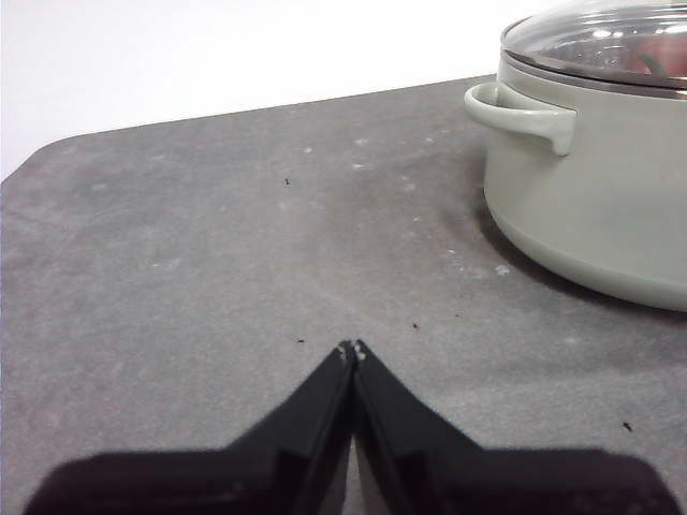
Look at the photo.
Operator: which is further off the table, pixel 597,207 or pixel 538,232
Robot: pixel 597,207
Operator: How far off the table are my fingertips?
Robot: 11.6 centimetres
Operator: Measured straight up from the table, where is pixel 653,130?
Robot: 11.6 centimetres
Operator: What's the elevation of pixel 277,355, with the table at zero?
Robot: 0.0 centimetres
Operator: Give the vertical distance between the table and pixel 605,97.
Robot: 12.8 centimetres
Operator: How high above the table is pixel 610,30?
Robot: 12.6 centimetres
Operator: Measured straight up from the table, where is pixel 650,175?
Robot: 9.4 centimetres
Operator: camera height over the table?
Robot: 21.2 centimetres
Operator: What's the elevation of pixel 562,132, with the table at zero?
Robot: 10.8 centimetres
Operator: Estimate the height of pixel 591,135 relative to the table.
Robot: 10.8 centimetres
